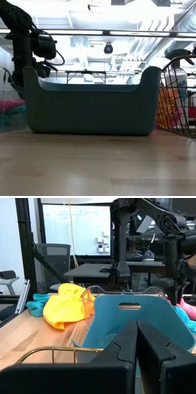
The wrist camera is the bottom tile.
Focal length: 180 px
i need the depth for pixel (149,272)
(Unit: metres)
Approx. 1.116 m.
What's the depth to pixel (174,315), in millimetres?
Approx. 363 mm.
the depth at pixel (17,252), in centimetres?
Approx. 312.1 cm.
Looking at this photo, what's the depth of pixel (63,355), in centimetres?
Approx. 42.8 cm.
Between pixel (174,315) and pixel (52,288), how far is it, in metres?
Approx. 0.621 m.
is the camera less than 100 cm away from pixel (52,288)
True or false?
True.
